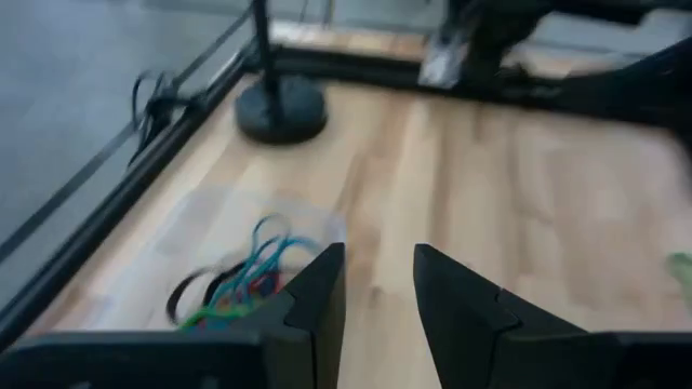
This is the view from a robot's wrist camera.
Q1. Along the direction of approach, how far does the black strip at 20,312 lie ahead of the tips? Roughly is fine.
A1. About 14 cm.

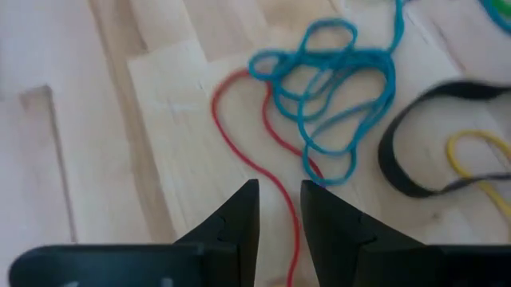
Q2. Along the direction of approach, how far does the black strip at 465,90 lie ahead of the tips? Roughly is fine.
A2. About 5 cm.

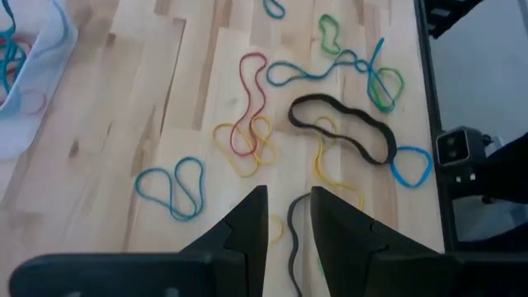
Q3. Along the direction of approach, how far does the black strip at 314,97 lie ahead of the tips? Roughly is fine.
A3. About 26 cm.

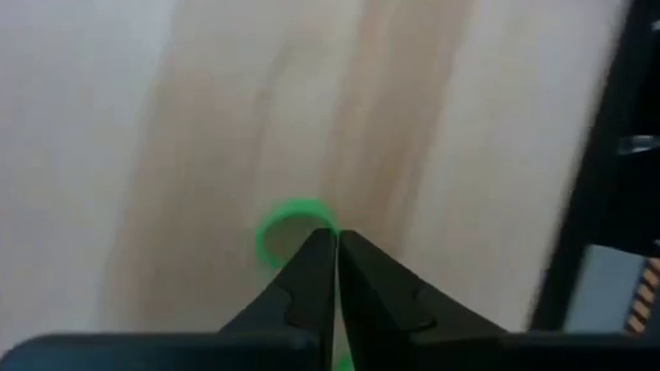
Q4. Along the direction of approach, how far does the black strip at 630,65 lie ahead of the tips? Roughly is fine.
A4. About 5 cm.

